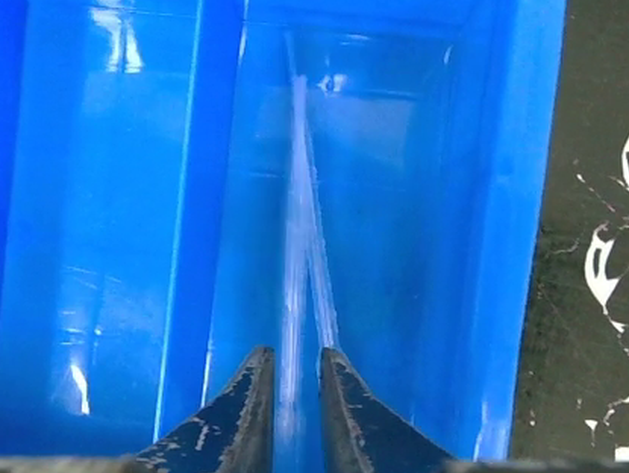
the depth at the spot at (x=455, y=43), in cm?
Roughly 21.5 centimetres.
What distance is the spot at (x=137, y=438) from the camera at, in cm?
Roughly 22.3 centimetres.
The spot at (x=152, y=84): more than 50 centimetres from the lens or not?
No.
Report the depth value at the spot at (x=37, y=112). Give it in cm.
Roughly 22.7 centimetres.
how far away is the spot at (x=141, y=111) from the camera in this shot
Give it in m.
Roughly 0.226 metres.
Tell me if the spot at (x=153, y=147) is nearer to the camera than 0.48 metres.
Yes.
